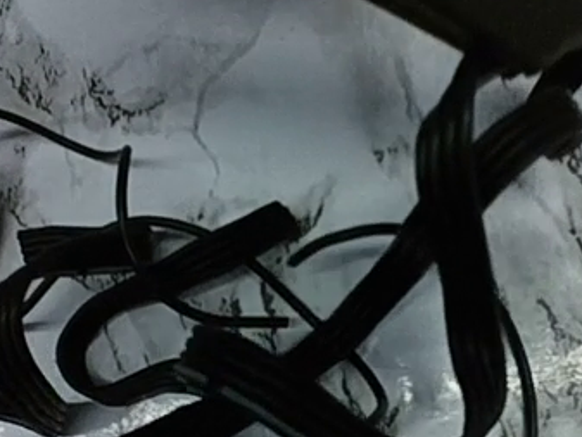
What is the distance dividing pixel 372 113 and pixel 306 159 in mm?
16

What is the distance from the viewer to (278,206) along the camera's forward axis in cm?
11.0

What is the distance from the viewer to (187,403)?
104 mm

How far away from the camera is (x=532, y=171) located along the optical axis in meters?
0.11

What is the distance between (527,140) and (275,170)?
4.7 cm

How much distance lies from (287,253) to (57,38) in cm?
7.5

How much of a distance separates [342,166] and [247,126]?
2.1 cm

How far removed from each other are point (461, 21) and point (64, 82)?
0.317 ft

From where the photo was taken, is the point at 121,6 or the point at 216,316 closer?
the point at 216,316

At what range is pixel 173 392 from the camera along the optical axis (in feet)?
0.34

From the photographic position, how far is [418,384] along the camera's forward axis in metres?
0.10

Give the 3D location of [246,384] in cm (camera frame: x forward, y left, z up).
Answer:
(9.3, 0.8, -2.6)

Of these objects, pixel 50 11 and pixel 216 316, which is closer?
pixel 216 316

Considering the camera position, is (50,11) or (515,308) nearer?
(515,308)

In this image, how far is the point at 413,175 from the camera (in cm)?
11.2

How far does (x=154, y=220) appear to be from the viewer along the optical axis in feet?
0.37

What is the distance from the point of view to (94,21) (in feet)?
0.42

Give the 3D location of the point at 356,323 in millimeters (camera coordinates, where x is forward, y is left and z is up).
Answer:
(104, -12, -19)

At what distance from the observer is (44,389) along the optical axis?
102 mm

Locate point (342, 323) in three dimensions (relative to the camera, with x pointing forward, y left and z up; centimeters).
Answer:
(10.4, -0.9, -1.9)
